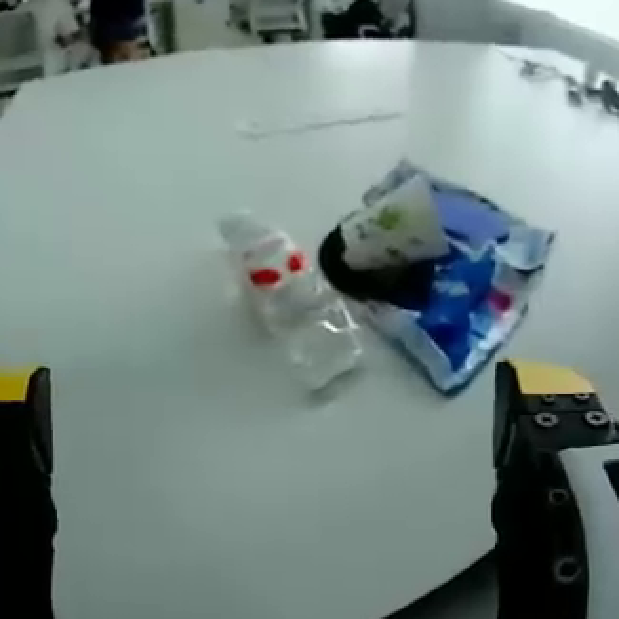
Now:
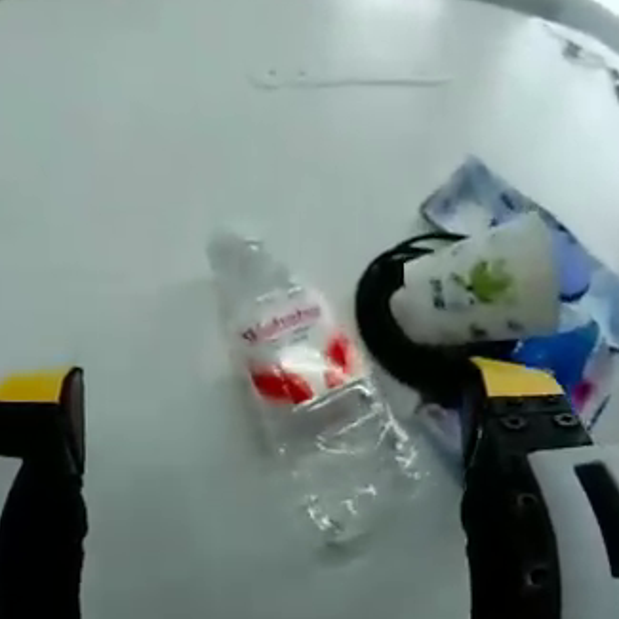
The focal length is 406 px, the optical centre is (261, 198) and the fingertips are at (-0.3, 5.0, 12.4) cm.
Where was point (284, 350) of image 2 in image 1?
[266, 261]
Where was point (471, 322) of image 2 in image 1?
[386, 246]
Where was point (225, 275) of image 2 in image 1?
[230, 236]
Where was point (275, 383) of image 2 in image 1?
[262, 277]
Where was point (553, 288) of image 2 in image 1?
[436, 218]
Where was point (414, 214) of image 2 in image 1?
[360, 204]
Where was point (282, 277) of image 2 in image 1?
[265, 232]
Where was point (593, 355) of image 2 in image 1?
[497, 271]
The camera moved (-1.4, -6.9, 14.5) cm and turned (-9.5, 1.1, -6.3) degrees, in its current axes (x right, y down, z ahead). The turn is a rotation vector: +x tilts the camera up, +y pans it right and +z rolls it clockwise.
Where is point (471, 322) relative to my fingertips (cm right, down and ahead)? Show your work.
Match in image 1: (386, 246)
Lens distortion: too large to triangulate
Depth ≈ 18.3 cm
Right of the camera ≈ 10.9 cm
Down from the camera ≈ 6.4 cm
Offset = (right, down, depth) - fingertips = (10.9, 6.4, 18.3) - (-0.3, 5.0, 12.4) = (11.2, 1.4, 5.9) cm
Would the fingertips close on that exact spot? no
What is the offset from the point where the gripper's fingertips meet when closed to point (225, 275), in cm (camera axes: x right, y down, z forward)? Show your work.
Match in image 1: (230, 236)
Lens distortion: small
Without the rotation = (230, 236) rotated by (9.5, -1.1, 6.3) degrees = (222, 165)
Shift in y = 165 - 275 = -110 px
Pixels from centre = 165 - 198 = -33 px
Depth = (focal length · move down - pixels from centre · move ahead) / shift = (406 · (-6.9) - (-33) · 14.5) / (-110) = (-2801.4 - (-478.5)) / (-110) = -2322.9 / (-110) = 21.1 cm
Right of the camera = (x - centre x) · depth / focal length = (225 - 261) · 21.1 / 406 = -1.9 cm
Down from the camera = (y - centre y) · depth / focal length = (275 - 198) · 21.1 / 406 = 4.0 cm
Offset = (right, down, depth) - fingertips = (-1.9, 4.0, 21.1) - (-0.3, 5.0, 12.4) = (-1.6, -1.0, 8.7) cm
Would the fingertips close on that exact spot? no
